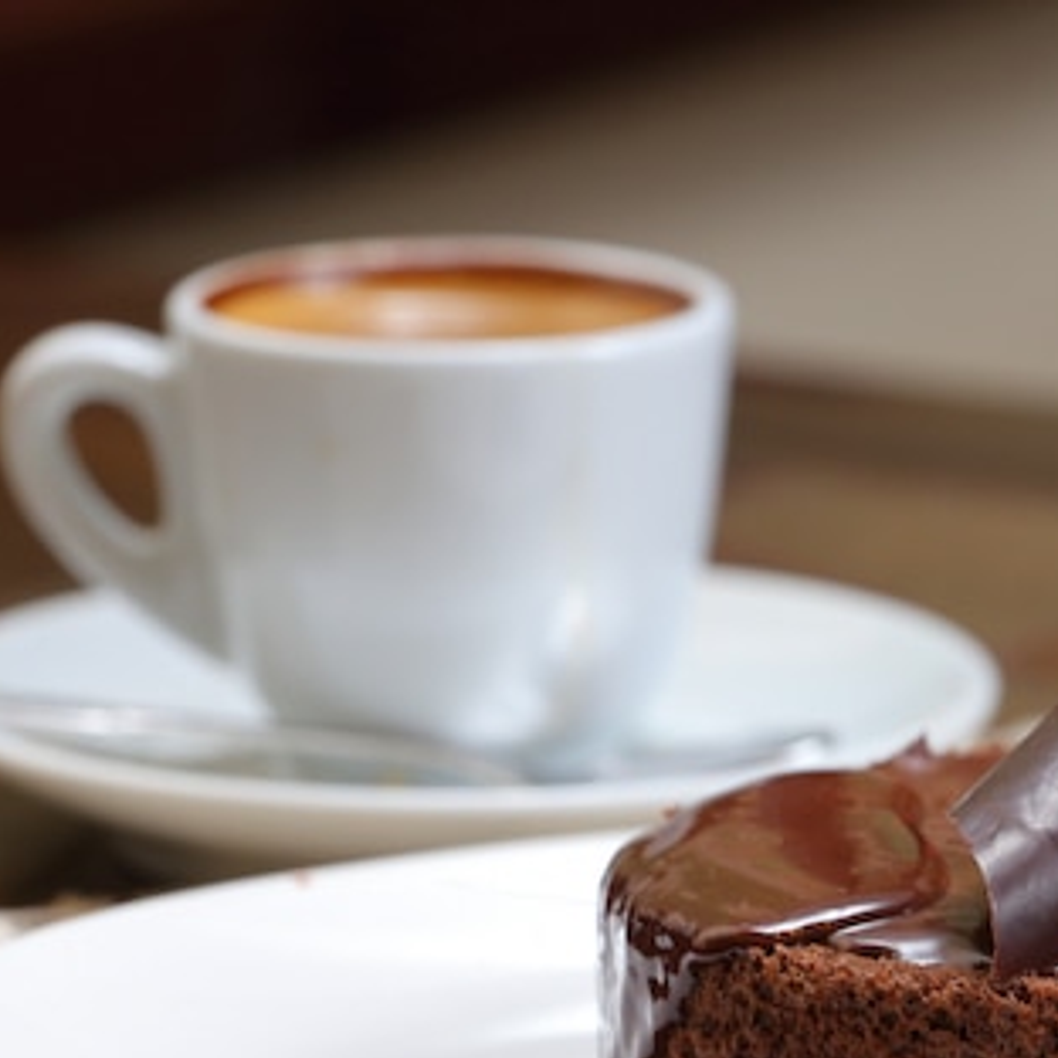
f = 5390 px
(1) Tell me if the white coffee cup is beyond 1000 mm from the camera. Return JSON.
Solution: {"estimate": false}
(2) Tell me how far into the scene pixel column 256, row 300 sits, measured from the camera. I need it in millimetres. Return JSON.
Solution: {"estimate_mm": 669}
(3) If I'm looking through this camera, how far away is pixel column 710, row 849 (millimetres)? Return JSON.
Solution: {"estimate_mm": 485}
